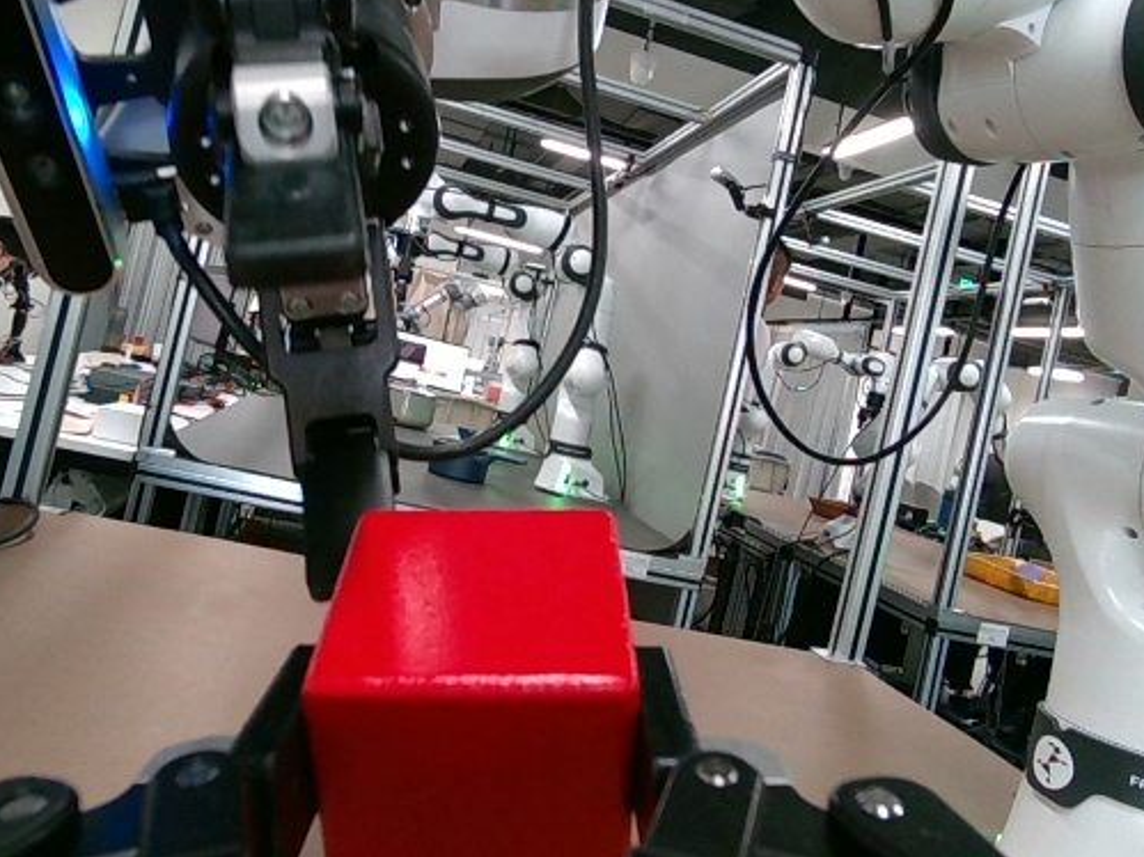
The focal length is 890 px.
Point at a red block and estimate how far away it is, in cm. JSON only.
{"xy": [473, 679], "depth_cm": 12.2}
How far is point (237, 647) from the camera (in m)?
0.84
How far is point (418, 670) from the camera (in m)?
0.12
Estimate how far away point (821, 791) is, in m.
0.81
